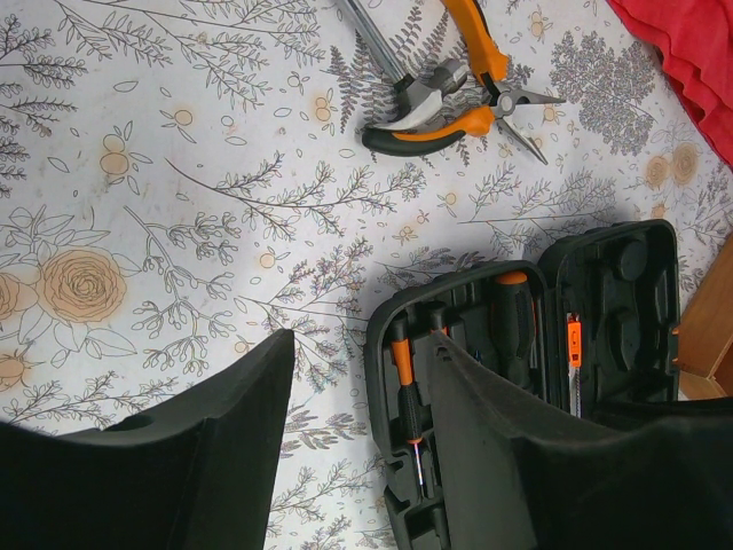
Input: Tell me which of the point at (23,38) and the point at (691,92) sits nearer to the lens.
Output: The point at (23,38)
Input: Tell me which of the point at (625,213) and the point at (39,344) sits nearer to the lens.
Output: The point at (39,344)
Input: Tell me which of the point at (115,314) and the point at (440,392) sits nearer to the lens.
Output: The point at (440,392)
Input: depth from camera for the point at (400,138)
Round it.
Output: 27 centimetres
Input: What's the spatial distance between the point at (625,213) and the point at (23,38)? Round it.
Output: 43 centimetres
